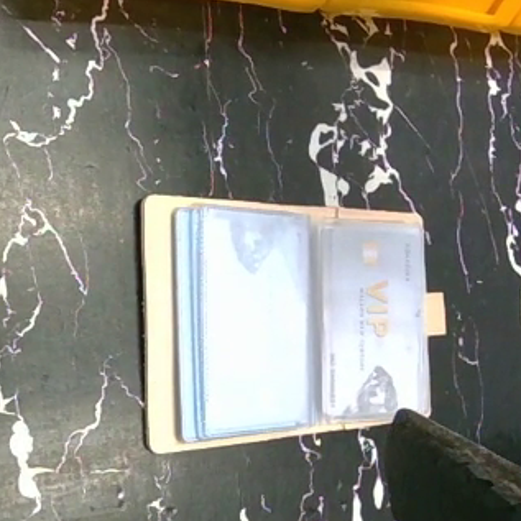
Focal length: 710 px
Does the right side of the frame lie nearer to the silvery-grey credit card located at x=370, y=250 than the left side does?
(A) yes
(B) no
(A) yes
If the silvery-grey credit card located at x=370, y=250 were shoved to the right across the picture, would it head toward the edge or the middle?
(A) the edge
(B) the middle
(A) the edge
